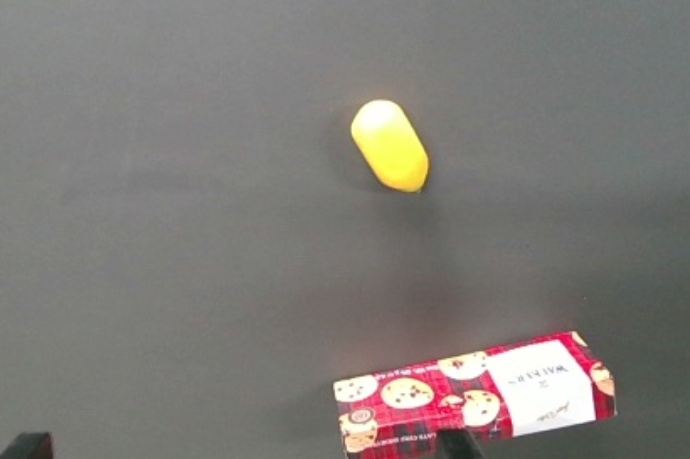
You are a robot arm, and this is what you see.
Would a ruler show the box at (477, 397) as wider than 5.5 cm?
Yes.
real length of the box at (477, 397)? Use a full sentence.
Along its longest axis, the box at (477, 397) measures 24.1 cm.
